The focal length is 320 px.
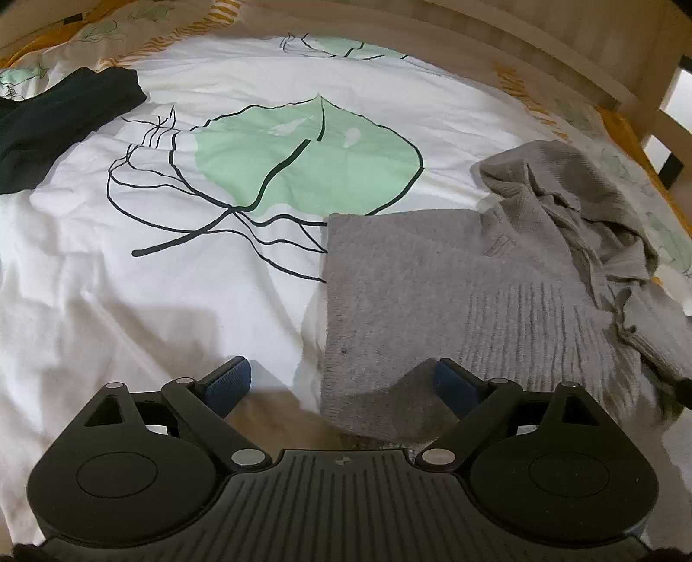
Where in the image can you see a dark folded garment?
[56,116]

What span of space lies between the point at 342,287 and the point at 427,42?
0.857 meters

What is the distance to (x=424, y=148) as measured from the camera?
31.2 centimetres

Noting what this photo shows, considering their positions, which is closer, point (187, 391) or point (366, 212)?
point (187, 391)

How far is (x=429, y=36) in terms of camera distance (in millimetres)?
688

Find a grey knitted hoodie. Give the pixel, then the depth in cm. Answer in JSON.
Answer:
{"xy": [454, 285], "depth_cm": 18.2}

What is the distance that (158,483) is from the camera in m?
0.047

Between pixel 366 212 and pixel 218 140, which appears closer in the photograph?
pixel 366 212

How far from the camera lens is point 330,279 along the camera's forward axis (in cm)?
17.3

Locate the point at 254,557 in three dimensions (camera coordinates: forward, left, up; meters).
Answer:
(0.035, 0.013, -0.041)

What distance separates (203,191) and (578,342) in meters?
0.280

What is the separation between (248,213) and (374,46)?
581 millimetres

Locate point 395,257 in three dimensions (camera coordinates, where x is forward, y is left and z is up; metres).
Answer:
(0.188, -0.032, 0.018)

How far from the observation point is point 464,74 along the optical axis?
0.572 meters

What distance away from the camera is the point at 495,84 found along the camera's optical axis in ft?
1.955

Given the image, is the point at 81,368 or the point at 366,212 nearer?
the point at 81,368

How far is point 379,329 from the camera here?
0.502 ft

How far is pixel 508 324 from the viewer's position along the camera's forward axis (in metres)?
0.170

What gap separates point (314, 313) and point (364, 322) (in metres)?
0.028
